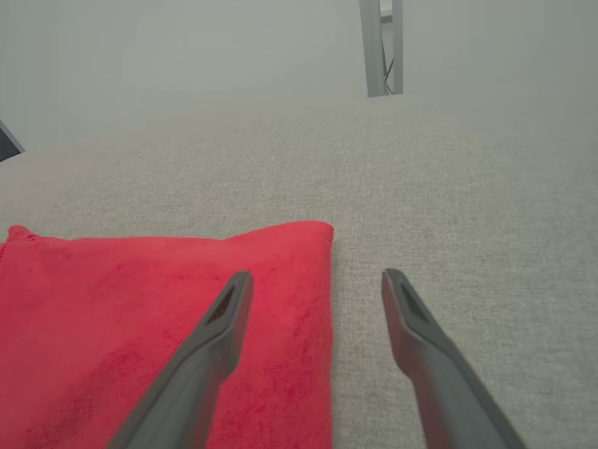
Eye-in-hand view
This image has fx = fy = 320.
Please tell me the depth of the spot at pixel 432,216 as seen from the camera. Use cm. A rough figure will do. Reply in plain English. From where the picture was taken, the spot at pixel 432,216 is about 19 centimeters away.
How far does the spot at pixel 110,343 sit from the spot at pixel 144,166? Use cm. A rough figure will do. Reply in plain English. The Euclidean distance from the spot at pixel 144,166 to the spot at pixel 110,343 measures 25 centimeters.
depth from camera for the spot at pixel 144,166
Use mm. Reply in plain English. The camera sees the spot at pixel 144,166 at a depth of 350 millimeters.
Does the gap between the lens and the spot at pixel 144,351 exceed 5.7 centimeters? yes
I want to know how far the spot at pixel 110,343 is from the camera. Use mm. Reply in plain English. The spot at pixel 110,343 is at a depth of 145 millimeters.
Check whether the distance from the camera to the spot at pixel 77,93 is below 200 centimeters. yes
